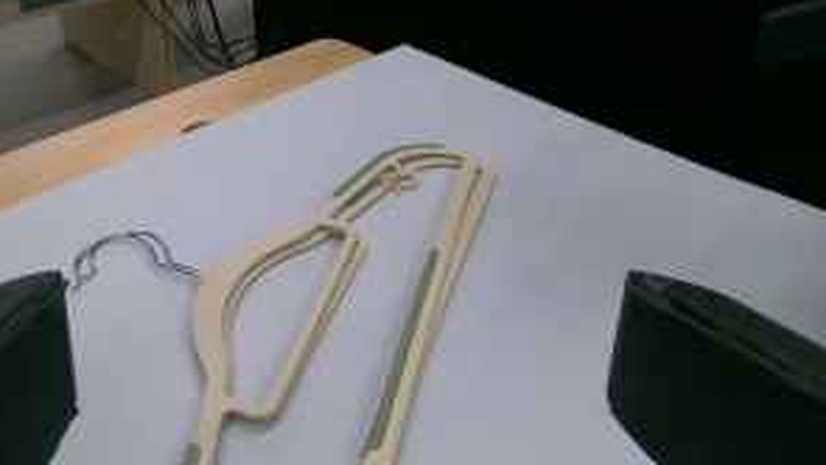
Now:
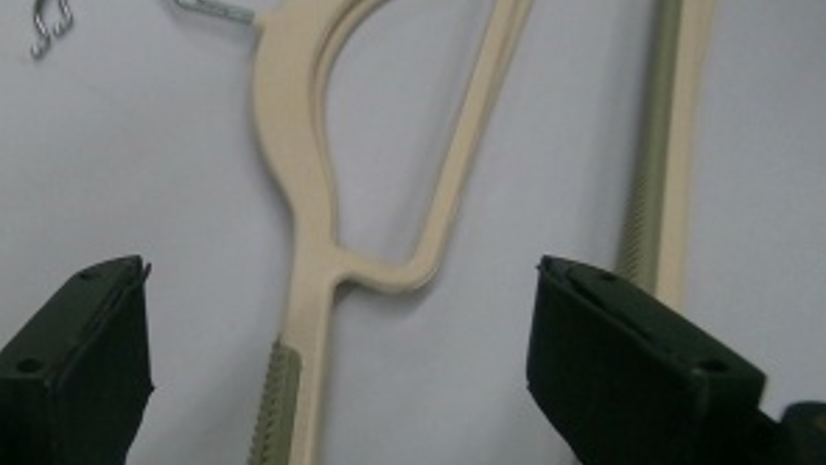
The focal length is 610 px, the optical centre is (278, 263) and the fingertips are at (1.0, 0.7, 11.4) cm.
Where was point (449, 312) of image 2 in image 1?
[288, 433]
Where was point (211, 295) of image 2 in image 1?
[156, 420]
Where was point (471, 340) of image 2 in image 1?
[297, 446]
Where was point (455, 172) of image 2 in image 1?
[298, 358]
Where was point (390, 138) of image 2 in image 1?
[266, 340]
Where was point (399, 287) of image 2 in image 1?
[258, 416]
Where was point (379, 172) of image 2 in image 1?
[257, 357]
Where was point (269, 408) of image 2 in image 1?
out of view
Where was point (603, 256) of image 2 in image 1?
[375, 403]
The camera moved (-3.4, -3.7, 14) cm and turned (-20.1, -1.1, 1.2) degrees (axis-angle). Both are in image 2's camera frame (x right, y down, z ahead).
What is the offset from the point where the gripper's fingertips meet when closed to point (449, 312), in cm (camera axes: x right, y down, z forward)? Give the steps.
Same point in image 1: (288, 433)
Lens distortion: small
Without the rotation = (288, 433) rotated by (20.1, 1.1, -1.2) degrees = (301, 214)
Parallax in x = 301 - 449 = -148 px
Pixels from centre = 301 - 278 = 23 px
Depth = (focal length * move right - pixels from centre * move ahead) / parallax = (610 * (-3.4) - 23 * 14) / (-148) = (-2074 - 322) / (-148) = -2396 / (-148) = 16.2 cm
Right of the camera = (x - centre x) * depth / focal length = (449 - 278) * 16.2 / 610 = 4.5 cm
Down from the camera = (y - centre y) * depth / focal length = (312 - 263) * 16.2 / 610 = 1.3 cm
From the fingertips = (right, down, depth) - fingertips = (4.5, 1.3, 16.2) - (1.0, 0.7, 11.4) = (3.5, 0.6, 4.8) cm
Between the fingers? no
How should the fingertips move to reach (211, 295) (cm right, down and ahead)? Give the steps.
Same point in image 1: (156, 420)
Lens distortion: small
Without the rotation = (156, 420) rotated by (20.1, 1.1, -1.2) degrees = (172, 205)
Parallax in y = 205 - 295 = -90 px
Pixels from centre = 205 - 263 = -58 px
Depth = (focal length * move down - pixels from centre * move ahead) / parallax = (610 * (-3.7) - (-58) * 14) / (-90) = (-2257 - (-812)) / (-90) = -1445 / (-90) = 16.1 cm
Right of the camera = (x - centre x) * depth / focal length = (211 - 278) * 16.1 / 610 = -1.8 cm
Down from the camera = (y - centre y) * depth / focal length = (295 - 263) * 16.1 / 610 = 0.8 cm
From the fingertips = (right, down, depth) - fingertips = (-1.8, 0.8, 16.1) - (1.0, 0.7, 11.4) = (-2.8, 0.1, 4.7) cm
Between the fingers? no
